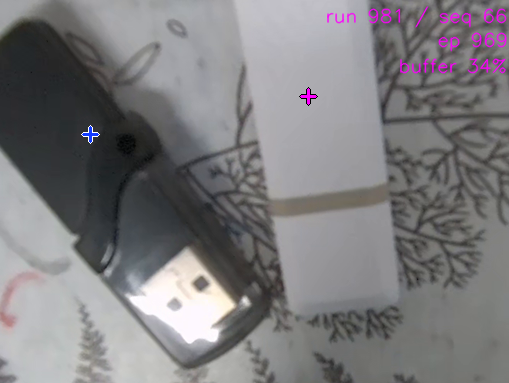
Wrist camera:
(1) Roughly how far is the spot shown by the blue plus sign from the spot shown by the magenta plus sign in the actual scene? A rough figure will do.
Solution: 0.03 metres.
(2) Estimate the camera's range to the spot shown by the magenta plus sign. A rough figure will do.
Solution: 0.07 metres.
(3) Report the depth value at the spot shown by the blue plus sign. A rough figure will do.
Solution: 0.08 metres.
